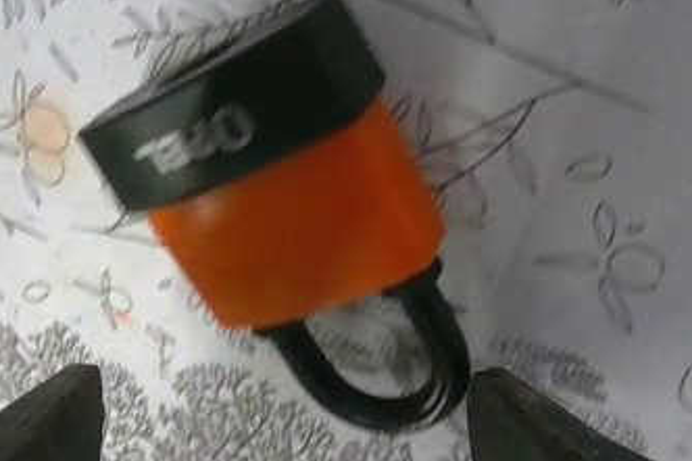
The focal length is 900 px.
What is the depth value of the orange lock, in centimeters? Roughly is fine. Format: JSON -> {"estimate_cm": 13}
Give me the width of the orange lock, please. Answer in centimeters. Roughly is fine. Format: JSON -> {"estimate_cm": 4}
